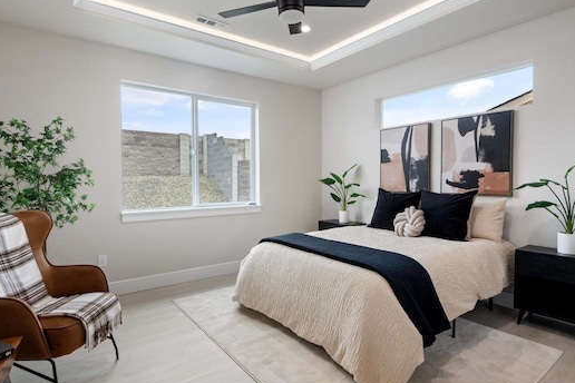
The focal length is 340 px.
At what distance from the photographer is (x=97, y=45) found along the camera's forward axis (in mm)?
3378

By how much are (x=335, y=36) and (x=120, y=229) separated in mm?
3125

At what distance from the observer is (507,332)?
271 centimetres

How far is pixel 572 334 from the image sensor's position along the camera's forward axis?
2.67 m

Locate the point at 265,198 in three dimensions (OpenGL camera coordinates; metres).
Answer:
(-0.31, -0.10, -4.71)

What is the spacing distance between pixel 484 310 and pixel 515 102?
6.52ft

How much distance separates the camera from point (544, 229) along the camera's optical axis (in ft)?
9.95

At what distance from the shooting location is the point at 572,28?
2.84 m

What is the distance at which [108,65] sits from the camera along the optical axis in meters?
3.44

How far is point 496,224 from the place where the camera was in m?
3.10

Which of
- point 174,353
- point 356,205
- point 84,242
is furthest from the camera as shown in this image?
point 356,205

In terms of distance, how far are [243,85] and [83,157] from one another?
214 cm

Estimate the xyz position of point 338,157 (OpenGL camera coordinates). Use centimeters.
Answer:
(76, 51, -504)

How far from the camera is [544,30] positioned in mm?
2987

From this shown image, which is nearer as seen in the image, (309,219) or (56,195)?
(56,195)

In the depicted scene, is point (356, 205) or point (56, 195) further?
point (356, 205)

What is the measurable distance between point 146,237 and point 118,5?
2307mm

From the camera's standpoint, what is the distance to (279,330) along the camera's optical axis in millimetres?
2724

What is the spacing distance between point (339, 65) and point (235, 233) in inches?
98.3

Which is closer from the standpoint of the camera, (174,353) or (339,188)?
(174,353)

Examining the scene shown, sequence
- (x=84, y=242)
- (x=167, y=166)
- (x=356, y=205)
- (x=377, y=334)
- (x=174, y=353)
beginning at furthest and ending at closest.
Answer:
(x=356, y=205) → (x=167, y=166) → (x=84, y=242) → (x=174, y=353) → (x=377, y=334)

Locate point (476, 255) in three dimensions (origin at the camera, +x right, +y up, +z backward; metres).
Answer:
(1.50, -0.51, -2.71)

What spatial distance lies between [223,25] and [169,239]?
2.40 metres
